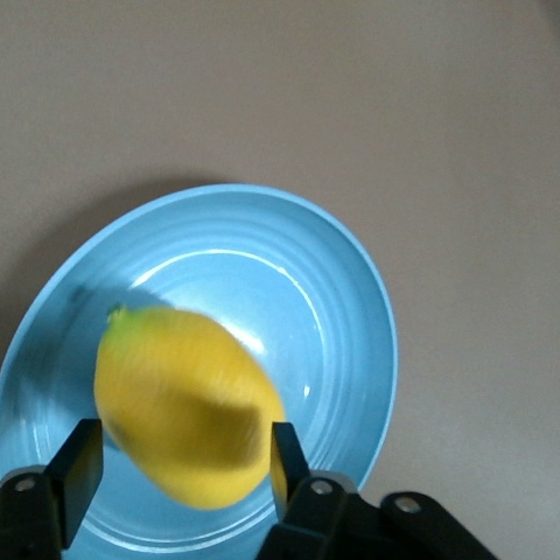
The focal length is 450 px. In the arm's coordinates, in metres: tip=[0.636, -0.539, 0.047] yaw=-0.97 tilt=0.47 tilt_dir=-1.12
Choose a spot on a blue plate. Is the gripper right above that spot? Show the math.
Blue plate: at (253, 257)
Where the gripper would land: (186, 456)
Gap right in the picture ≈ 0.055 m
Gap up in the picture ≈ 0.066 m
Picture right, in the arm's axes = (cos(yaw), sin(yaw)) = (cos(-0.97), sin(-0.97)) = (0.565, -0.825)
Picture up, in the arm's axes = (-sin(yaw), cos(yaw)) = (0.825, 0.565)
Move = gap right × picture right + gap up × picture up = 0.055 × (0.565, -0.825) + 0.066 × (0.825, 0.565) = (0.086, -0.008) m
New position = tip + move = (0.636, -0.539) + (0.086, -0.008) = (0.722, -0.547) m
Distance to move = √(0.086² + (-0.008)²) = 0.086 m
Lined up (within 0.02 m)? 0.086 ≥ 0.02, so no
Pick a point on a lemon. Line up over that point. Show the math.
Lemon: at (186, 401)
Where the gripper would land: (186, 456)
Gap right in the picture ≈ -0.003 m
Gap up in the picture ≈ 0.025 m
Picture right, in the arm's axes = (cos(yaw), sin(yaw)) = (cos(-0.97), sin(-0.97)) = (0.565, -0.825)
Picture up, in the arm's axes = (-sin(yaw), cos(yaw)) = (0.825, 0.565)
Move = gap right × picture right + gap up × picture up = -0.003 × (0.565, -0.825) + 0.025 × (0.825, 0.565) = (0.019, 0.017) m
New position = tip + move = (0.636, -0.539) + (0.019, 0.017) = (0.655, -0.522) m
Distance to move = √(0.019² + 0.017²) = 0.025 m
Lined up before moving (within 0.02 m)? 0.025 ≥ 0.02, so no
